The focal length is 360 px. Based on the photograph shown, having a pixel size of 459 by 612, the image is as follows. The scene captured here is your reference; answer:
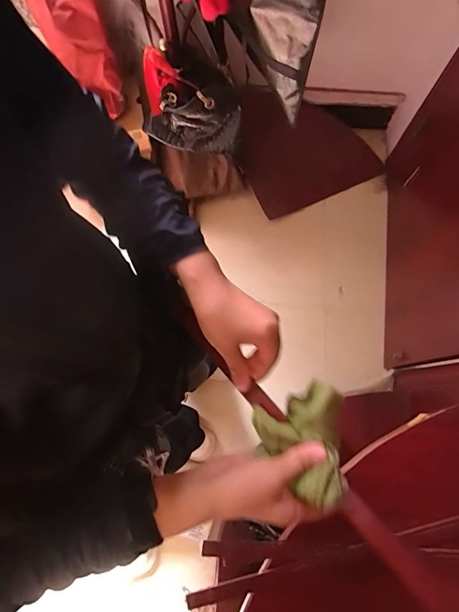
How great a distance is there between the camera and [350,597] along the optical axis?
18.69 inches

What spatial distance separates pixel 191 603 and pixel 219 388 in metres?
0.82

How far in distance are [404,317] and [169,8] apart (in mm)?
1148

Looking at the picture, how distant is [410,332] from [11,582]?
120.2cm

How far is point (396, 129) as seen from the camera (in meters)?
1.49

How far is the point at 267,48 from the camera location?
0.81m

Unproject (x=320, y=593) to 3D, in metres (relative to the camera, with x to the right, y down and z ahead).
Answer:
(0.122, 0.385, 0.483)

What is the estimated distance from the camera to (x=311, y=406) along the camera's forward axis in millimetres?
337

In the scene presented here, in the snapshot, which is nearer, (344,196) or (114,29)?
(114,29)

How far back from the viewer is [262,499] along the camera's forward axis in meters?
0.30

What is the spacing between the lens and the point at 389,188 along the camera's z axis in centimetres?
138.0

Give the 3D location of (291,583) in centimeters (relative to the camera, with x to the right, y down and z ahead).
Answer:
(8.5, 37.6, 48.8)

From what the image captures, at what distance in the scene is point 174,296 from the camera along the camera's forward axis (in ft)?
1.29

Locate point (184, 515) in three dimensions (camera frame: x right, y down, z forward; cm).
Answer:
(-3.7, 17.2, 29.6)

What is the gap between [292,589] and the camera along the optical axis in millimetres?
486

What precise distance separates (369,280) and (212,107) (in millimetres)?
810

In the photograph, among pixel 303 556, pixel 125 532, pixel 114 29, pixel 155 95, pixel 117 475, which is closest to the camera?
pixel 125 532

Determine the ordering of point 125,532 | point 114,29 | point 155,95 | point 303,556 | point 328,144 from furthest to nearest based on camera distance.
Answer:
point 328,144, point 114,29, point 155,95, point 303,556, point 125,532

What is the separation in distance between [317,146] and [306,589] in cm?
138.8

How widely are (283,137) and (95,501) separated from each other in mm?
1397

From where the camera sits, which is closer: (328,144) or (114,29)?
(114,29)

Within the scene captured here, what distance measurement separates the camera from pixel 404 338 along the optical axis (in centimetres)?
120.3

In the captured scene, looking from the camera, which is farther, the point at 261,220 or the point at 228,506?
the point at 261,220
